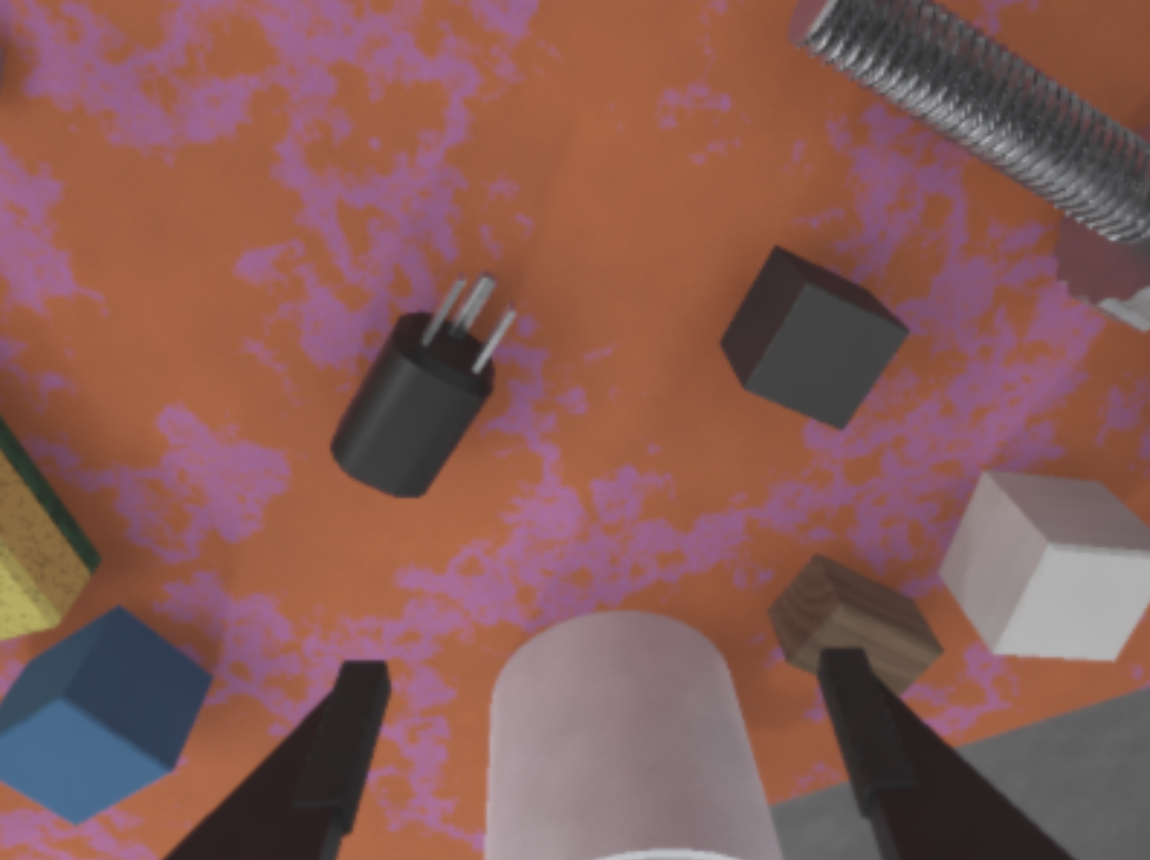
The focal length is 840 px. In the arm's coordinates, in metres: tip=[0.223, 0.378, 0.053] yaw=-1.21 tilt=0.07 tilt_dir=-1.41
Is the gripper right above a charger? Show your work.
Charger: pixel (421, 395)
Going straight down, the gripper lands at: (576, 414)
Offset right in the picture ≈ -0.036 m
Offset up in the picture ≈ 0.022 m
Picture right, in the arm's axes = (cos(yaw), sin(yaw)) = (cos(-1.21), sin(-1.21)) = (0.353, -0.936)
Picture up, in the arm's axes = (-sin(yaw), cos(yaw)) = (0.936, 0.353)
Move = offset right × picture right + offset up × picture up = -0.036 × (0.353, -0.936) + 0.022 × (0.936, 0.353) = (0.008, 0.041) m
New position = tip + move = (0.223, 0.378) + (0.008, 0.041) = (0.231, 0.419) m
Distance to move = √(0.008² + 0.041²) = 0.042 m
Lined up (within 0.02 m)? 0.042 ≥ 0.02, so no
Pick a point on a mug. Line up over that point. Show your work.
Mug: pixel (624, 780)
Going straight down, the gripper lands at: (576, 414)
Offset right in the picture ≈ 0.006 m
Offset up in the picture ≈ -0.070 m
Picture right, in the arm's axes = (cos(yaw), sin(yaw)) = (cos(-1.21), sin(-1.21)) = (0.353, -0.936)
Picture up, in the arm's axes = (-sin(yaw), cos(yaw)) = (0.936, 0.353)
Move = offset right × picture right + offset up × picture up = 0.006 × (0.353, -0.936) + (-0.070) × (0.936, 0.353) = (-0.063, -0.030) m
New position = tip + move = (0.223, 0.378) + (-0.063, -0.030) = (0.160, 0.348) m
Distance to move = √((-0.063)² + (-0.030)²) = 0.070 m
Lined up before the move (within 0.02 m)? 0.070 ≥ 0.02, so no
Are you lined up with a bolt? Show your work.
Bolt: pixel (1070, 152)
Going straight down, the gripper lands at: (576, 414)
Offset right in the picture ≈ 0.101 m
Offset up in the picture ≈ 0.072 m
Picture right, in the arm's axes = (cos(yaw), sin(yaw)) = (cos(-1.21), sin(-1.21)) = (0.353, -0.936)
Picture up, in the arm's axes = (-sin(yaw), cos(yaw)) = (0.936, 0.353)
Move = offset right × picture right + offset up × picture up = 0.101 × (0.353, -0.936) + 0.072 × (0.936, 0.353) = (0.103, -0.069) m
New position = tip + move = (0.223, 0.378) + (0.103, -0.069) = (0.326, 0.309) m
Distance to move = √(0.103² + (-0.069)²) = 0.124 m
Lined up (within 0.02 m)? 0.124 ≥ 0.02, so no
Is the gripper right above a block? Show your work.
Block: pixel (853, 615)
Going straight down, the gripper lands at: (576, 414)
Offset right in the picture ≈ 0.075 m
Offset up in the picture ≈ -0.054 m
Picture right, in the arm's axes = (cos(yaw), sin(yaw)) = (cos(-1.21), sin(-1.21)) = (0.353, -0.936)
Picture up, in the arm's axes = (-sin(yaw), cos(yaw)) = (0.936, 0.353)
Move = offset right × picture right + offset up × picture up = 0.075 × (0.353, -0.936) + (-0.054) × (0.936, 0.353) = (-0.024, -0.089) m
New position = tip + move = (0.223, 0.378) + (-0.024, -0.089) = (0.199, 0.289) m
Distance to move = √((-0.024)² + (-0.089)²) = 0.092 m
Lined up (within 0.02 m)? 0.092 ≥ 0.02, so no
